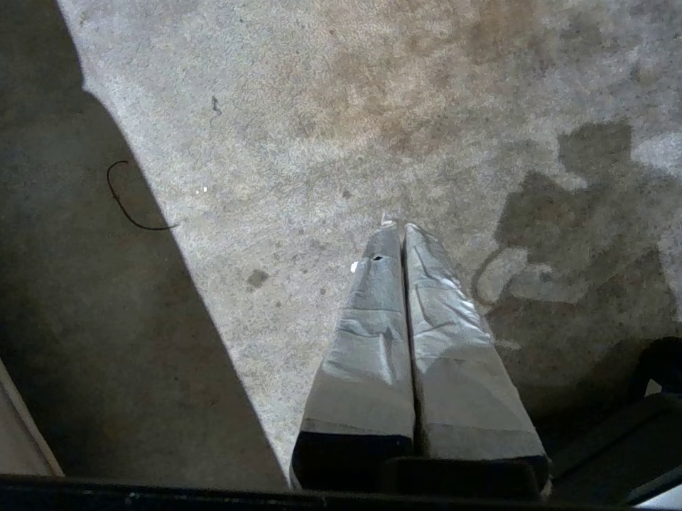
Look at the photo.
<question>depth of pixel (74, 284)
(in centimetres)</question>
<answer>About 53.9 cm</answer>
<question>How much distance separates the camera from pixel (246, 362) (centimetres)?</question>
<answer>About 54.0 cm</answer>
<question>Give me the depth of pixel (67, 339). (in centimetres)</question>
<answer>About 55.2 cm</answer>
